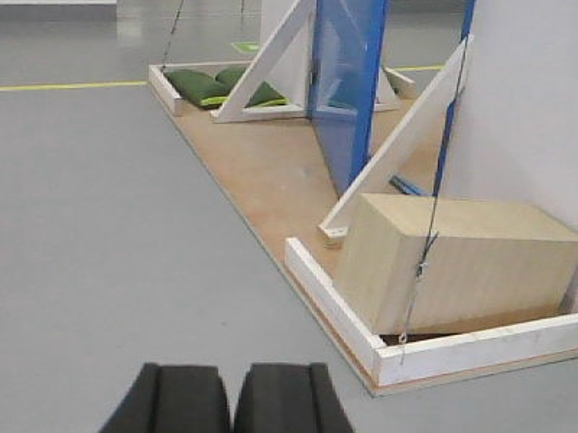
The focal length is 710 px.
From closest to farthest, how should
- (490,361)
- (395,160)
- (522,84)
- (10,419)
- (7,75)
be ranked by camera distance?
(10,419) < (490,361) < (522,84) < (395,160) < (7,75)

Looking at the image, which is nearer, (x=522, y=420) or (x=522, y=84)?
(x=522, y=420)

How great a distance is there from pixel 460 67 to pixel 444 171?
322 millimetres

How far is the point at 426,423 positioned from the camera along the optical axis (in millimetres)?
1442

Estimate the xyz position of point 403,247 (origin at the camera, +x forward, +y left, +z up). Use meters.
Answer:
(1.469, -0.232, -0.064)

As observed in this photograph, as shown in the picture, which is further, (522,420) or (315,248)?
(315,248)

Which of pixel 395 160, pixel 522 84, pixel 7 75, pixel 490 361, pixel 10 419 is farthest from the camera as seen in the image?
pixel 7 75

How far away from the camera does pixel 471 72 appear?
199.3cm

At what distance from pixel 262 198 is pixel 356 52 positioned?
0.547m

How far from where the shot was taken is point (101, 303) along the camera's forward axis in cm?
172.9

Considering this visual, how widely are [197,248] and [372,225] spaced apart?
64.2 cm

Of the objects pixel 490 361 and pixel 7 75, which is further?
pixel 7 75

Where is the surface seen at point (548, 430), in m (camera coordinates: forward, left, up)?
(1.459, -0.514, -0.428)

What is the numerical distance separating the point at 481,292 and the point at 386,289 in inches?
9.48

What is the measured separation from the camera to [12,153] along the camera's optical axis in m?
2.557

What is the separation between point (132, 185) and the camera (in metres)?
2.376

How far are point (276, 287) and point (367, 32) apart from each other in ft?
2.444

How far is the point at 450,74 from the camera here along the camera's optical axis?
1986mm

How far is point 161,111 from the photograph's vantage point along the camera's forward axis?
121.70 inches

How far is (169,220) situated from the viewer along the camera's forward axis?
2.170m

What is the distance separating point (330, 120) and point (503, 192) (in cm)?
81.0

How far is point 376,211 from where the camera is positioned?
5.079 feet

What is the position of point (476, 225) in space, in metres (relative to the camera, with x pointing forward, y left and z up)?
(1.581, -0.403, -0.021)
